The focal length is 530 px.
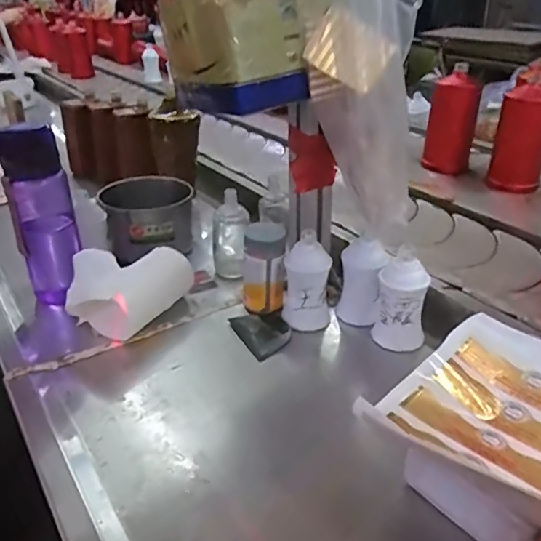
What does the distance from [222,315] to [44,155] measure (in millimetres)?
281

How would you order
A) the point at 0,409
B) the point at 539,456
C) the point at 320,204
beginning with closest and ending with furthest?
the point at 539,456
the point at 320,204
the point at 0,409

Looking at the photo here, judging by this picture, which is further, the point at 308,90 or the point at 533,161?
the point at 533,161

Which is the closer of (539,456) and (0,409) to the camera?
(539,456)

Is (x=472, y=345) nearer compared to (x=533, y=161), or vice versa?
(x=472, y=345)

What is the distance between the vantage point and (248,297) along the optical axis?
2.131 feet

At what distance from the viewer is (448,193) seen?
2.983 feet

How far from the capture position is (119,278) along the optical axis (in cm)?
64.8

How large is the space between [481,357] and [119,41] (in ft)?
7.897

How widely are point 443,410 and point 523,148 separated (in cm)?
63.6

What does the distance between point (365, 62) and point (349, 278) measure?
0.248m

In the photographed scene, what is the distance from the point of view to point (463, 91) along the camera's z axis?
3.037 ft

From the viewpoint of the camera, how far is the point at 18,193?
2.076 ft

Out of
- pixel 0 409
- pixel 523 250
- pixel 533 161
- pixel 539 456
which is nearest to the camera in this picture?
pixel 539 456

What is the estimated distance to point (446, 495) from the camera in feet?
1.406

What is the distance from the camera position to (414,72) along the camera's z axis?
6.544ft

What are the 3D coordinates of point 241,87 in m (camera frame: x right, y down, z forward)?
(-0.027, -0.168, 0.487)

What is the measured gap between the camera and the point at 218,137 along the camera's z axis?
1.333 m

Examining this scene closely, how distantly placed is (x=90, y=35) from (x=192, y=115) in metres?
1.638

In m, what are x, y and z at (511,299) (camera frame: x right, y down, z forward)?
(0.294, 0.035, 0.647)

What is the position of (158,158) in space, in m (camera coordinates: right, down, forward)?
(-0.206, -0.207, 0.978)

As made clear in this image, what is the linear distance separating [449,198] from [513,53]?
81.14 inches

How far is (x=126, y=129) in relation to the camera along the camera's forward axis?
102.1cm
